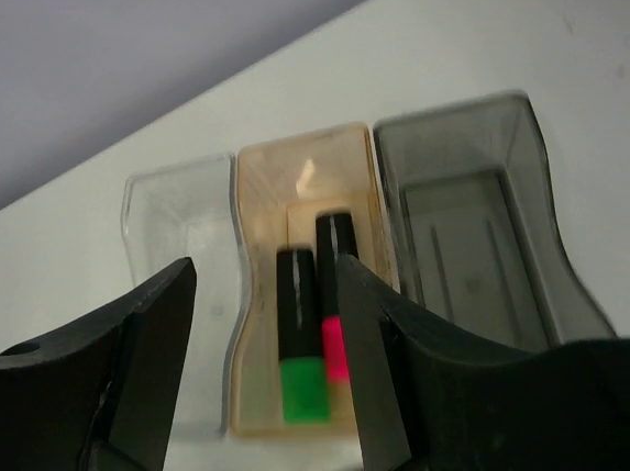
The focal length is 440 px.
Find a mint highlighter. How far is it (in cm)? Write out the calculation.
Position in the image: (304, 377)
Opposite edges: (294, 249), (307, 421)
Apparent span = sqrt((307 - 294)^2 + (421 - 249)^2) = 172 px
Actual span ≈ 9.6 cm
Distance = focal length * actual span / apparent span = 440 * 9.6 / 172 = 24.6 cm
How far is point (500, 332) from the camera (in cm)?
23.0
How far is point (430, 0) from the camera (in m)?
0.357
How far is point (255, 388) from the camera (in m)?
0.218
